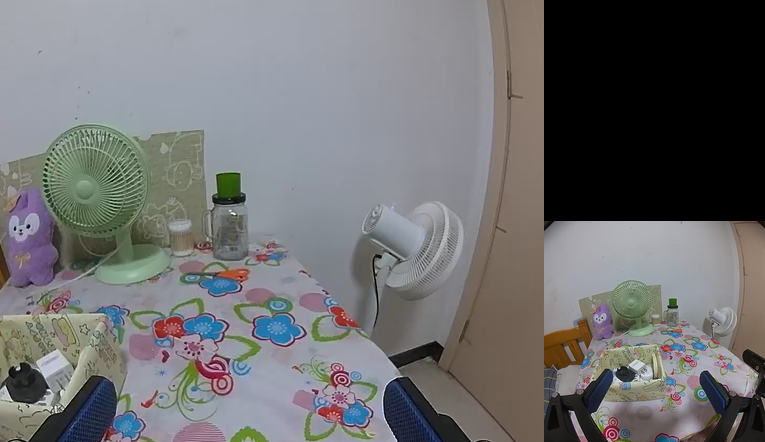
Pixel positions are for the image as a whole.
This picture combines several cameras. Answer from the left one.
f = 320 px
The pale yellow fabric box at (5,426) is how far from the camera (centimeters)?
18 centimeters

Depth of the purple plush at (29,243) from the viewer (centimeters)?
57 centimeters

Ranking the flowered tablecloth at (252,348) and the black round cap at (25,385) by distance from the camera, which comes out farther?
the flowered tablecloth

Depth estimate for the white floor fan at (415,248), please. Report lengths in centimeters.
81 centimeters

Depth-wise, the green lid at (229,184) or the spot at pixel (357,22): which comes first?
the green lid at (229,184)

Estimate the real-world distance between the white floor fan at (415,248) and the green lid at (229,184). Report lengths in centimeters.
51 centimeters

